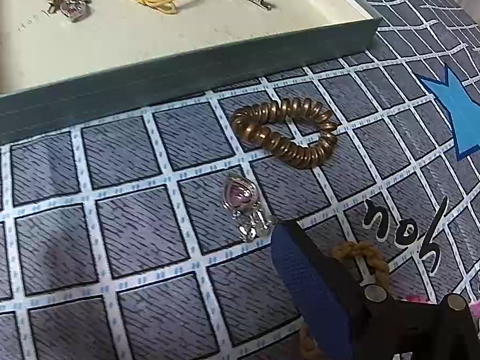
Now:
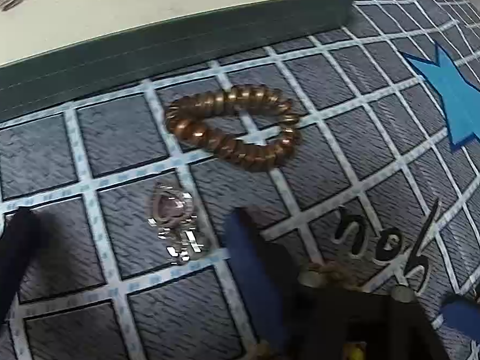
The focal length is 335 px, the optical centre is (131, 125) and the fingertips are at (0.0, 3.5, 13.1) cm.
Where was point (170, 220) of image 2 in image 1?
[240, 205]
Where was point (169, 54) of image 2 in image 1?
[228, 71]
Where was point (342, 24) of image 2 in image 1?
[366, 48]
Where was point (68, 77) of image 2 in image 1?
[145, 86]
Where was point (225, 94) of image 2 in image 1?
[277, 105]
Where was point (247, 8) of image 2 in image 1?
[291, 35]
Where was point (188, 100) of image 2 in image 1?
[249, 109]
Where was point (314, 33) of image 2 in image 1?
[342, 56]
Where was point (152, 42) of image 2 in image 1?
[215, 60]
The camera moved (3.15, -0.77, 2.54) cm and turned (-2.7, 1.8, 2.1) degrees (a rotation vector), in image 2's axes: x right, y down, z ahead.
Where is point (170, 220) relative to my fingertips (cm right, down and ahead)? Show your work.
Same point in image 1: (240, 205)
Lens distortion: too large to triangulate
Depth ≈ 12.3 cm
Right of the camera = (x - centre x) · depth / focal length = (170 - 131) · 12.3 / 335 = 1.4 cm
Down from the camera = (y - centre y) · depth / focal length = (220 - 125) · 12.3 / 335 = 3.5 cm
From the fingertips = (right, down, depth) - fingertips = (1.4, 3.5, 12.3) - (0.0, 3.5, 13.1) = (1.4, 0.0, -0.8) cm
If I closed now, would that point be between the fingertips? yes
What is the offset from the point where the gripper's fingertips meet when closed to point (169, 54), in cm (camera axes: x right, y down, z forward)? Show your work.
Same point in image 1: (228, 71)
Lens distortion: too large to triangulate
Depth ≈ 15.6 cm
Right of the camera = (x - centre x) · depth / focal length = (169 - 131) · 15.6 / 335 = 1.8 cm
Down from the camera = (y - centre y) · depth / focal length = (54 - 125) · 15.6 / 335 = -3.3 cm
From the fingertips = (right, down, depth) - fingertips = (1.8, -3.3, 15.6) - (0.0, 3.5, 13.1) = (1.8, -6.8, 2.5) cm
If I closed now, would that point be between the fingertips? no
